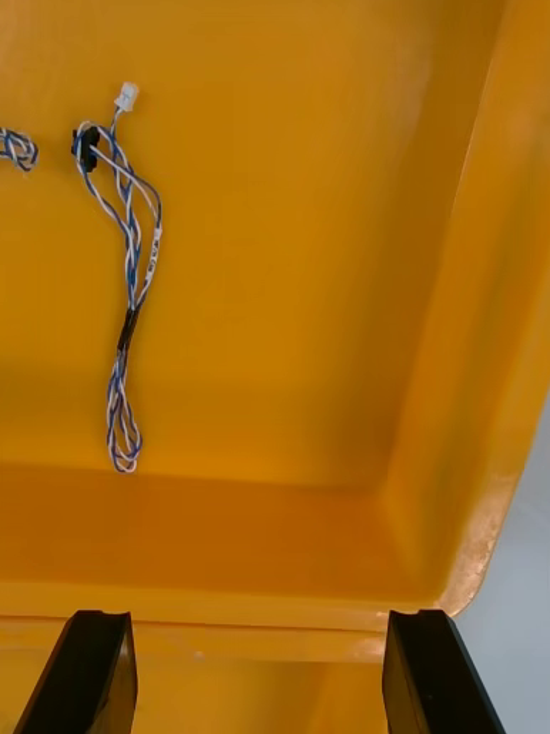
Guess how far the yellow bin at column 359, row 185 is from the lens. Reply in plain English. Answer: From where the picture was taken, the yellow bin at column 359, row 185 is about 21.8 centimeters away.
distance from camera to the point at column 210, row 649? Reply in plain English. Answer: The z-distance from the camera to the point at column 210, row 649 is 21.3 centimeters.
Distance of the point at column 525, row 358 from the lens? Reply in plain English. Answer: The distance between the lens and the point at column 525, row 358 is 18.3 centimeters.
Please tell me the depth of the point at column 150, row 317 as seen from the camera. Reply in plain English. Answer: The camera is separated from the point at column 150, row 317 by 22.8 centimeters.
